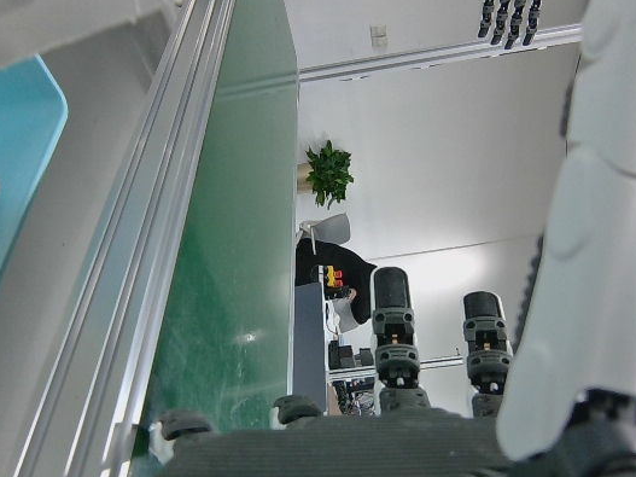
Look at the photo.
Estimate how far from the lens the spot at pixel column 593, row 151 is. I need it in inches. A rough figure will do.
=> About 4 in from the camera.
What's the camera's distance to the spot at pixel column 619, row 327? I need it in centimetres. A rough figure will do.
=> Roughly 10 cm from the viewpoint.
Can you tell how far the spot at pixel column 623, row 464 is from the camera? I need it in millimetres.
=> Its depth is about 90 mm.
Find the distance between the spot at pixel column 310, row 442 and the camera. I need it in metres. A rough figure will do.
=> Its depth is about 0.11 m.
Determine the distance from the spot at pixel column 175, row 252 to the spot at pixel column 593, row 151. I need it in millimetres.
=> Around 277 mm.
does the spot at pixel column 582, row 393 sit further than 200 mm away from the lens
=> no
